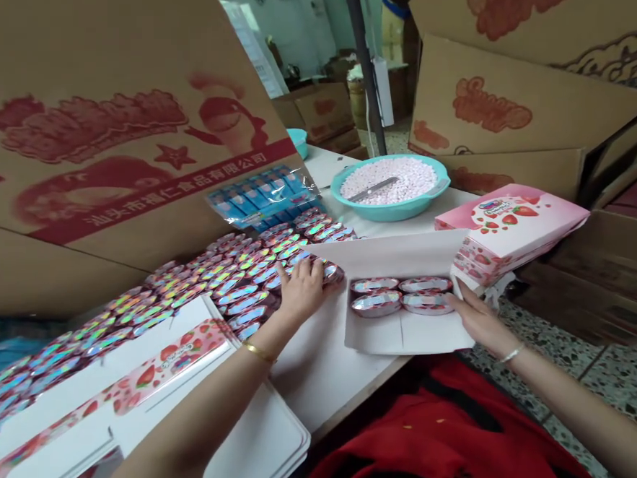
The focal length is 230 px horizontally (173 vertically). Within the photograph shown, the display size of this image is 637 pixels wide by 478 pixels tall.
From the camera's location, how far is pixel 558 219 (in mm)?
277

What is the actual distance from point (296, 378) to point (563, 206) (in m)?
0.585

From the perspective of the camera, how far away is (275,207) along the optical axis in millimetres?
621

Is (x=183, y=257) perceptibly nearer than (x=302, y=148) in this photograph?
Yes

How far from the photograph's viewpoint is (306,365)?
40.9cm

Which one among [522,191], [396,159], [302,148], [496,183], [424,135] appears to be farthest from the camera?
[302,148]

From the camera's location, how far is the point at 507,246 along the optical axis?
28.2 cm

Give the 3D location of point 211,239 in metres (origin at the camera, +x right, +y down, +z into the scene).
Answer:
(-0.316, 0.002, 0.786)

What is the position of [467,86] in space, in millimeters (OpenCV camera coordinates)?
(272, -374, 369)

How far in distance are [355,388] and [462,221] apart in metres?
0.399

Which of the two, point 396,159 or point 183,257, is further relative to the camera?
point 183,257

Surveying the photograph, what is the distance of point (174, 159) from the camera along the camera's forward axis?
0.524 metres

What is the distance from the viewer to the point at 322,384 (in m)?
0.374

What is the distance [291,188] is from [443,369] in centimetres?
61.6

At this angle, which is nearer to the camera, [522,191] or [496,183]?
[522,191]

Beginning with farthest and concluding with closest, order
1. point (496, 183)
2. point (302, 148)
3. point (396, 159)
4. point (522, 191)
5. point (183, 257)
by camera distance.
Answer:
point (302, 148) > point (183, 257) > point (396, 159) > point (496, 183) > point (522, 191)

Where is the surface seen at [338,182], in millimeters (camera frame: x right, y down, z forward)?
(60, -216, 654)

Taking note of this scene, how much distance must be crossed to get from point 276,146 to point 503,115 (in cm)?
49.0

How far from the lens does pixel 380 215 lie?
547mm

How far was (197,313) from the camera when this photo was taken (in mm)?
490

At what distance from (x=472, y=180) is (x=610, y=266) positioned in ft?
1.305

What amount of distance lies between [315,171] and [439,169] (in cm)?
52.5

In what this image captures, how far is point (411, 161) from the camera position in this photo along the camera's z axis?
60.6 centimetres
